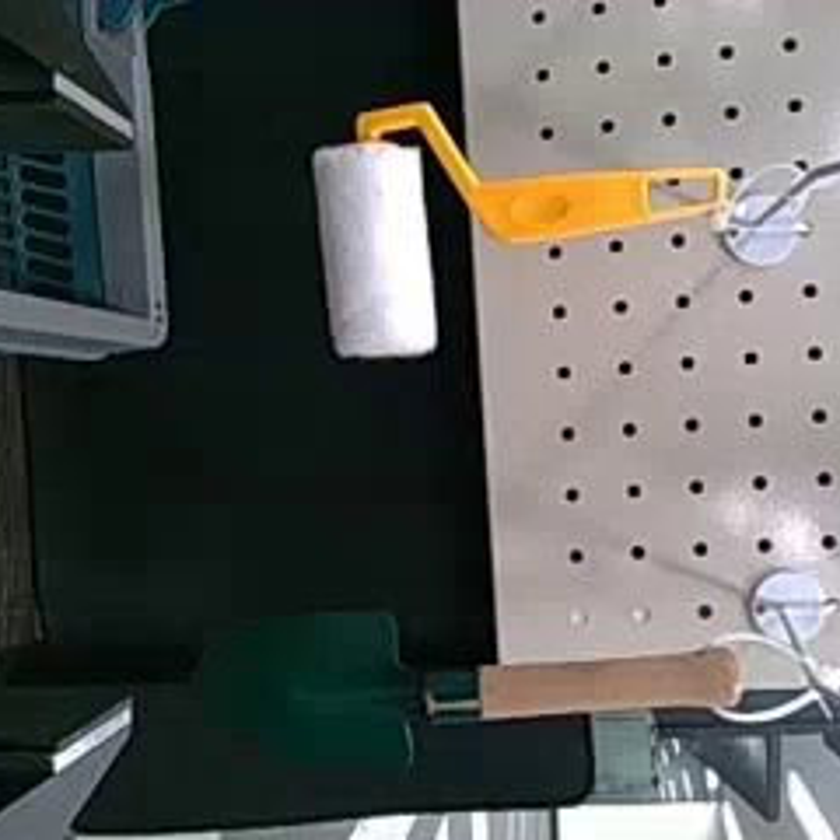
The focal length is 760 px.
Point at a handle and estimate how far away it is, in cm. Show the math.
Location: (691, 677)
Endpoints: (480, 692), (739, 675)
Apparent size = √((739 - 480)² + (692 - 675)²) = 260 px
Real size ≈ 8.9 cm
Depth = focal length × real size / apparent size = 760 × 8.9 / 260 = 26.0 cm
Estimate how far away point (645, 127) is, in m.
0.355
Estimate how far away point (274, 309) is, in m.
0.398
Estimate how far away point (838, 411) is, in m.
0.343
